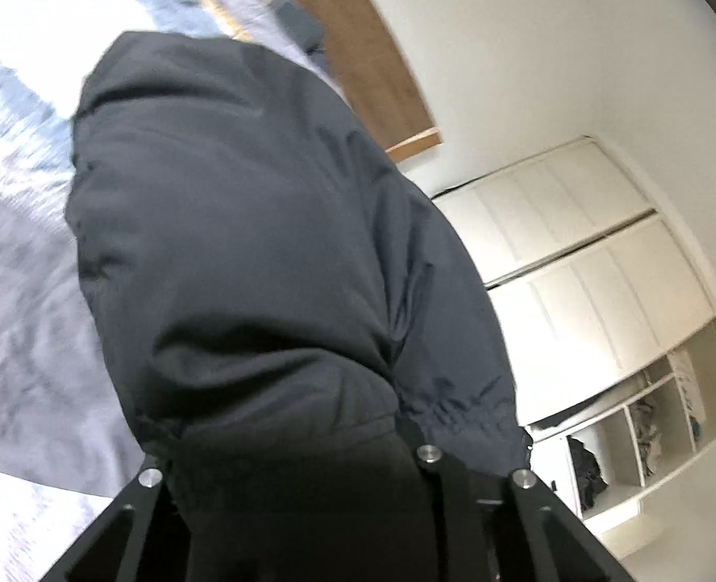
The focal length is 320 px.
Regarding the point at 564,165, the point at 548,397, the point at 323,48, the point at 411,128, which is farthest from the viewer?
the point at 564,165

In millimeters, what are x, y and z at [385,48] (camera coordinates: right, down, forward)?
(145, -1143, 1186)

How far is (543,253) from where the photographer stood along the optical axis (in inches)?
64.50

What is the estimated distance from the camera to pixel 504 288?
166.9cm

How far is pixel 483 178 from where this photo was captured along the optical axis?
2.049 m

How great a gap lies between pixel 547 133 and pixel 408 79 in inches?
45.62

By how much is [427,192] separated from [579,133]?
135.8cm

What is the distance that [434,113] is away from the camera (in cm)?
158.2

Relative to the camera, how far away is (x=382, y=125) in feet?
5.077

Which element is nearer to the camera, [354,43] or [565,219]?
[354,43]

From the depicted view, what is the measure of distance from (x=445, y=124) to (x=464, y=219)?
2.066ft

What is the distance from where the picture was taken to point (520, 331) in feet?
5.005

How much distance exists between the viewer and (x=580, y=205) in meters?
1.630

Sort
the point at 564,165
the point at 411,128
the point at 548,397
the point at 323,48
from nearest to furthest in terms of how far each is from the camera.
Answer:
the point at 323,48, the point at 548,397, the point at 411,128, the point at 564,165

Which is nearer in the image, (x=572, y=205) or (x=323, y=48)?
(x=323, y=48)

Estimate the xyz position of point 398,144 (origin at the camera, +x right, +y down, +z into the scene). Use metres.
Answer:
(0.236, -0.828, 1.670)

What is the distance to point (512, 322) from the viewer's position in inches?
61.72

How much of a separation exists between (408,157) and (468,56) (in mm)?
718

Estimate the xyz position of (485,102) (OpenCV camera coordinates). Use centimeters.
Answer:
(76.3, -111.5, 154.9)

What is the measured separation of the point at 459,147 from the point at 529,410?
1.566m

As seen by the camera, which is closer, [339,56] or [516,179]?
[339,56]

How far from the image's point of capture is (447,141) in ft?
5.778

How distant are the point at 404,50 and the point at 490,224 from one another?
1161 millimetres
